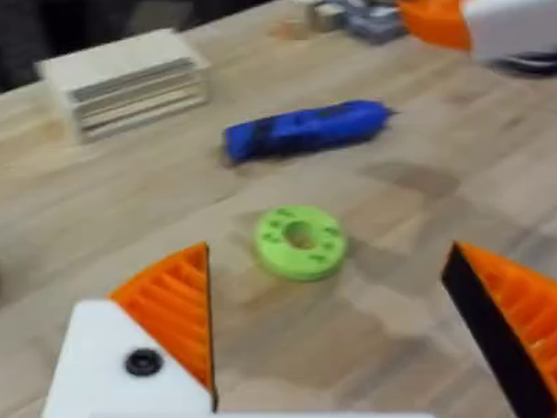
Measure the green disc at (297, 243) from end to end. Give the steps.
True size ~ 8.9 cm
Opposite edges: (255, 243), (345, 243)
Apparent size = 345 - 255 = 90 px
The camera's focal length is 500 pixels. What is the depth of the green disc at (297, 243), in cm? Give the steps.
Depth = focal length * true size / apparent size = 500 * 8.9 / 90 = 49.4 cm
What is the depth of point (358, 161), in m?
0.604
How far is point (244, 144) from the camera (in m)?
0.573
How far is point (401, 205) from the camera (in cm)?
56.1
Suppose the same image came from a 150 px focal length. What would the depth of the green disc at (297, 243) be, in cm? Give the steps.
Depth = focal length * true size / apparent size = 150 * 8.9 / 90 = 14.8 cm
